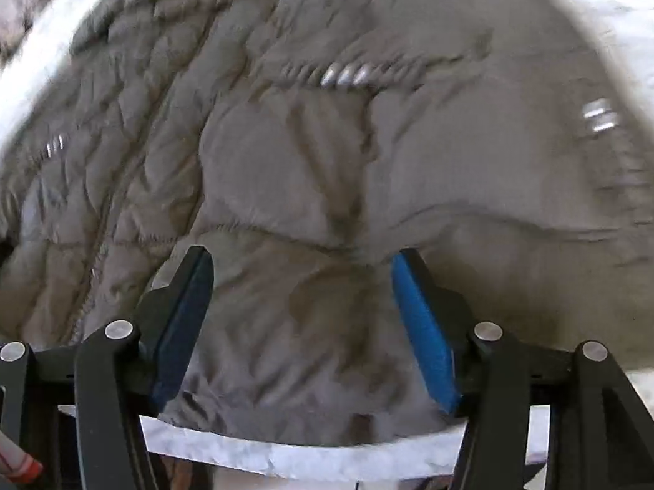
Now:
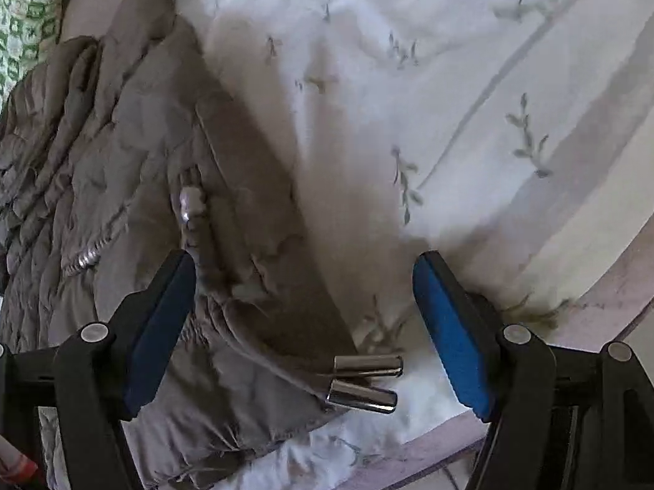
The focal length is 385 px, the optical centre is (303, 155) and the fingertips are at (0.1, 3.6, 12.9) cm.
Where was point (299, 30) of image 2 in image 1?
[641, 44]
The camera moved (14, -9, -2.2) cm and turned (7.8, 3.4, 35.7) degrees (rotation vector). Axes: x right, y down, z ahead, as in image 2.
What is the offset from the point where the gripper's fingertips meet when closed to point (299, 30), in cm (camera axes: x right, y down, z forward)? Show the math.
Same point in image 1: (641, 44)
Lens distortion: too large to triangulate
Estimated depth ≈ 22.3 cm
Right of the camera ≈ -0.2 cm
Down from the camera ≈ -7.5 cm
From the fingertips = (right, down, depth) - fingertips = (-0.2, -7.5, 22.3) - (0.1, 3.6, 12.9) = (-0.3, -11.1, 9.4) cm
Between the fingers? no
